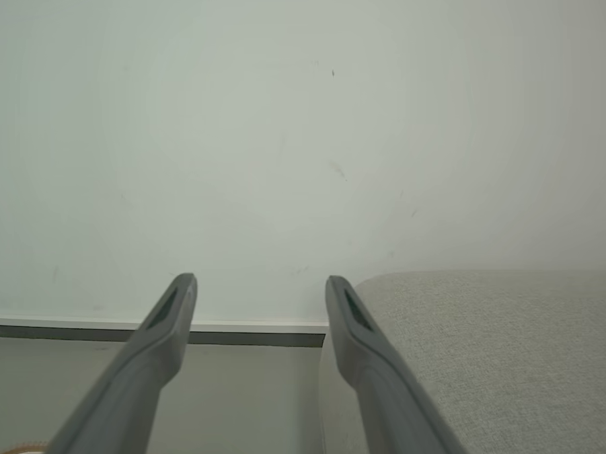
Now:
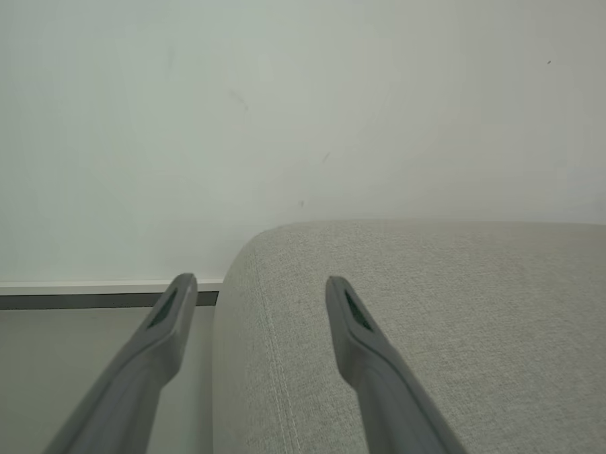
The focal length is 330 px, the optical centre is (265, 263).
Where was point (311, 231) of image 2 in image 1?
[411, 281]
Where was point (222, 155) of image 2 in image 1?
[322, 215]
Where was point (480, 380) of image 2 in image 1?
[577, 406]
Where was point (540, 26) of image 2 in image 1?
out of view
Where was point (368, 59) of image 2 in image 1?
[453, 129]
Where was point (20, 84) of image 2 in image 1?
[172, 170]
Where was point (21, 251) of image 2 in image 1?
[156, 295]
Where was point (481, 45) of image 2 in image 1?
[563, 106]
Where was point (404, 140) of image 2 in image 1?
[492, 194]
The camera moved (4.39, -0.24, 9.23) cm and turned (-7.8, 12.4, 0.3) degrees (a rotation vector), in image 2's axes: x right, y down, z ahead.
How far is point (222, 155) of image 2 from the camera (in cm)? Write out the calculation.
Match in image 1: (322, 215)
Lens distortion: small
Without the rotation = (322, 215) rotated by (7.8, -12.4, -0.3) degrees = (250, 169)
Shift in x = 250 − 222 = 28 px
Pixels from centre = 250 − 265 = -15 px
Depth = (focal length × move right − pixels from centre × move ahead) / shift = (330 × 4.39 − (-15) × 9.23) / 28 = (1448.7 − (-138.45)) / 28 = 1587.15 / 28 = 56.7 cm
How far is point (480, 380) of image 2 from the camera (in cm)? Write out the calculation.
Match in image 1: (577, 406)
Lens distortion: too large to triangulate
Depth ≈ 20.4 cm
